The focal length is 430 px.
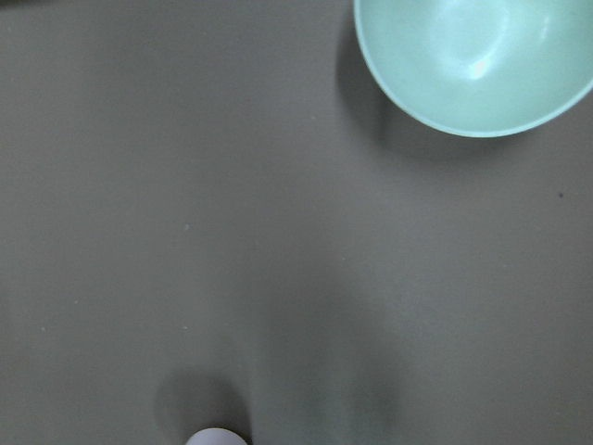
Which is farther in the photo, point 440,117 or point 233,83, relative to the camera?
point 233,83

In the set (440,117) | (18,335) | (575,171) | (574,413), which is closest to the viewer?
(440,117)

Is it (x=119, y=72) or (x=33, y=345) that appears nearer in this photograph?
(x=119, y=72)

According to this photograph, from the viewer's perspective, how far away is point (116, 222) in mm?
312

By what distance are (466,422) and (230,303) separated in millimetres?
201

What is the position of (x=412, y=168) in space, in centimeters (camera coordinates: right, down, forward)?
(7.6, -3.5, 28.3)

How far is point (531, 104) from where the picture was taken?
22.5cm

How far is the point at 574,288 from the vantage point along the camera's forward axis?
0.959 feet

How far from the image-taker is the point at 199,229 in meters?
0.307

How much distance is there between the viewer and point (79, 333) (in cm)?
33.9

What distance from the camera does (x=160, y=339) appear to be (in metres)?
0.333

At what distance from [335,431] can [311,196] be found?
0.190 m

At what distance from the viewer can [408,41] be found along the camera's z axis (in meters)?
0.245

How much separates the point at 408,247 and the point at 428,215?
26 mm

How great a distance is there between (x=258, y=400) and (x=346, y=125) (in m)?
0.221

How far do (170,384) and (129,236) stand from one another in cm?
12.4

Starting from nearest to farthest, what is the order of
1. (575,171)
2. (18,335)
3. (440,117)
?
1. (440,117)
2. (575,171)
3. (18,335)

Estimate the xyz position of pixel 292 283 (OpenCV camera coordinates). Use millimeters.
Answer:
(-4, 45, 311)

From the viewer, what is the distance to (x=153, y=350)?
0.336 meters

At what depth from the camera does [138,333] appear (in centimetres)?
33.4

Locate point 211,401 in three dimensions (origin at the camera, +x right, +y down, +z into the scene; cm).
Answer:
(-6.9, 14.5, 34.3)

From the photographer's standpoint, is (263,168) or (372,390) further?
(372,390)

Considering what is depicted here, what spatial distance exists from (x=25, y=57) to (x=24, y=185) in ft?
0.294
